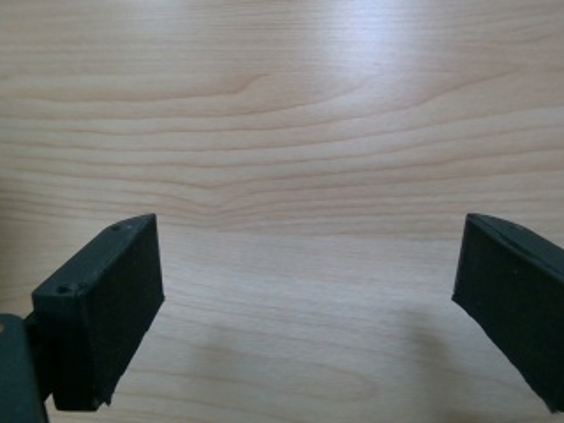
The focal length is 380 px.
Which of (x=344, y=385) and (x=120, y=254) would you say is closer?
(x=120, y=254)

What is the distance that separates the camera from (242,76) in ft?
0.603

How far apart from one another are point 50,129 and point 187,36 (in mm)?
86

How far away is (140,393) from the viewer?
0.112 metres

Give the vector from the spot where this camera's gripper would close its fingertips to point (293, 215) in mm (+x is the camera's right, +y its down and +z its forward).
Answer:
(-3, -5, 28)

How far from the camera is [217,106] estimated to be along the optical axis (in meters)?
0.174

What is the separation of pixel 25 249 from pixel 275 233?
0.094 metres

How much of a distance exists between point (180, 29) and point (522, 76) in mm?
172

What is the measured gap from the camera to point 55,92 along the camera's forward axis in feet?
0.621

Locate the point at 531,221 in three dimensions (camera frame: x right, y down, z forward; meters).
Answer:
(0.086, 0.003, 0.133)

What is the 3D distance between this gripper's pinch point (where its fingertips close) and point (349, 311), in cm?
3.0

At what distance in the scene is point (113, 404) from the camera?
0.111 meters

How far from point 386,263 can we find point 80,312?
0.312 ft

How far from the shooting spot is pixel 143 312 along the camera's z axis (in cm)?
8.3

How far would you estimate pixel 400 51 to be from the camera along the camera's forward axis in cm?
18.5

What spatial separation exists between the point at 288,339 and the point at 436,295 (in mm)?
49

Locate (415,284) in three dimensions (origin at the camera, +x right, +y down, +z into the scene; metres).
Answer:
(0.043, 0.024, 0.124)

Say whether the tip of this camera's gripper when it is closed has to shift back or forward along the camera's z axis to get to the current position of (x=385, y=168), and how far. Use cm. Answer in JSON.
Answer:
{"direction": "forward", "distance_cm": 3.6}

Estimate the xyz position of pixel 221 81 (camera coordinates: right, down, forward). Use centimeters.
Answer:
(-2.9, -6.2, 18.3)

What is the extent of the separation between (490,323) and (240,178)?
0.325 ft

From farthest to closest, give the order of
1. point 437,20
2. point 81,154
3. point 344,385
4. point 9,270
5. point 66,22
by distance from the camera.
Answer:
point 66,22 > point 437,20 > point 81,154 > point 9,270 > point 344,385

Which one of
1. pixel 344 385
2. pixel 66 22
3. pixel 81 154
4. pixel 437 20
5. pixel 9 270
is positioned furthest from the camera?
pixel 66 22

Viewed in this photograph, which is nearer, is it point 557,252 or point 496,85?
point 557,252

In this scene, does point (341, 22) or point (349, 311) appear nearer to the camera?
point (349, 311)

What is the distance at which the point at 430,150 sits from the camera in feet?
0.498

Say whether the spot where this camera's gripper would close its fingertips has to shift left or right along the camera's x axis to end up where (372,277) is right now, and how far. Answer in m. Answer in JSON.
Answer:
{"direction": "right", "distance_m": 0.022}

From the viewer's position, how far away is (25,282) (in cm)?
13.5
